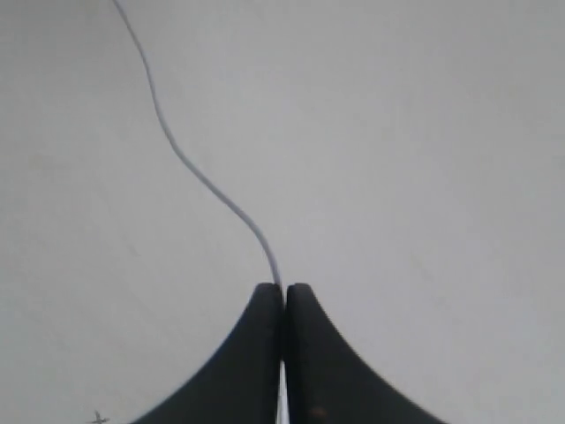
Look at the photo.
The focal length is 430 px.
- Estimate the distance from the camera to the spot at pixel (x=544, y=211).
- around 274 mm
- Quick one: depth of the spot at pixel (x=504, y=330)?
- around 259 mm
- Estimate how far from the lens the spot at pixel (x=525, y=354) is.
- around 260 mm
